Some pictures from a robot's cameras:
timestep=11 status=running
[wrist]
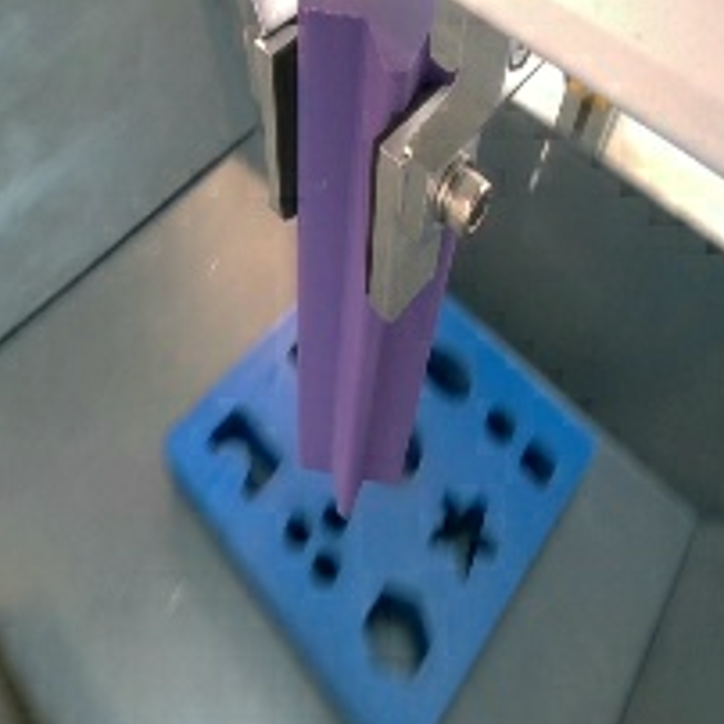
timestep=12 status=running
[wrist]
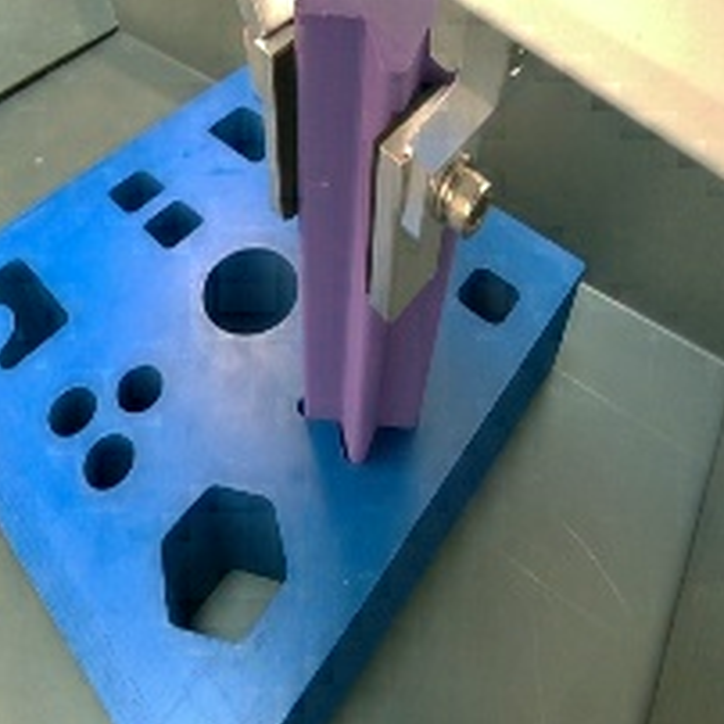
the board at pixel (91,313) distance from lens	240 mm
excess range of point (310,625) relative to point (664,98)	110 mm
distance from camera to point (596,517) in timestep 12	255 mm
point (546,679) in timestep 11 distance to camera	401 mm
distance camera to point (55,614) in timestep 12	173 mm
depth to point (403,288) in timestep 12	136 mm
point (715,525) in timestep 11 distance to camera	442 mm
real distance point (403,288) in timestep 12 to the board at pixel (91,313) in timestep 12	167 mm
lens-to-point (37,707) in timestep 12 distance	206 mm
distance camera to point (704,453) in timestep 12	274 mm
